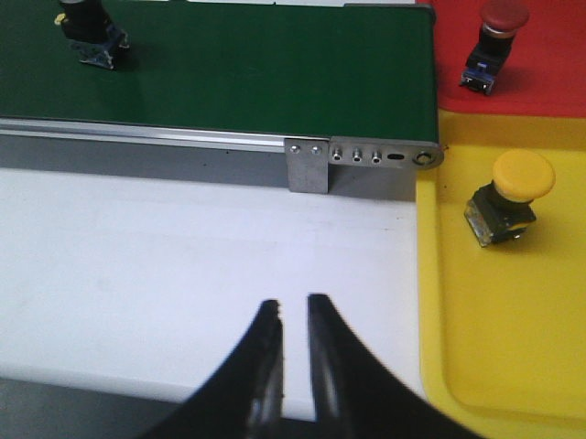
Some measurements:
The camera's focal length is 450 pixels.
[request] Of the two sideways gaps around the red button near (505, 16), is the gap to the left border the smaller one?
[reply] No
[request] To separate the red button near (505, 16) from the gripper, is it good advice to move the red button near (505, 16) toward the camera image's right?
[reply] Yes
